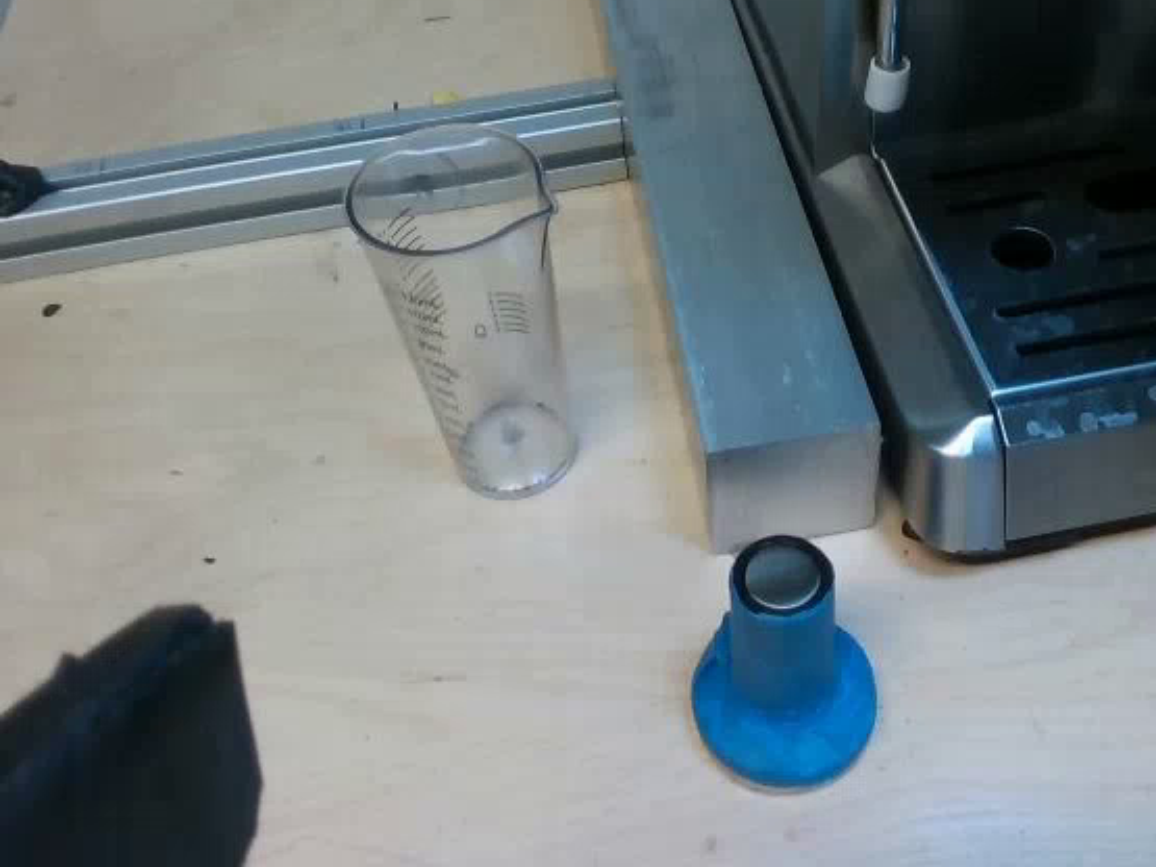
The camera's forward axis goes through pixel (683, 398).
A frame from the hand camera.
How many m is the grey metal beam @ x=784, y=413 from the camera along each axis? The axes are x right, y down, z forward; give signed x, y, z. (0.029, 0.004, 0.360)
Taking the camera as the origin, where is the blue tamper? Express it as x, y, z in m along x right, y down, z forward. (0.026, 0.073, 0.327)
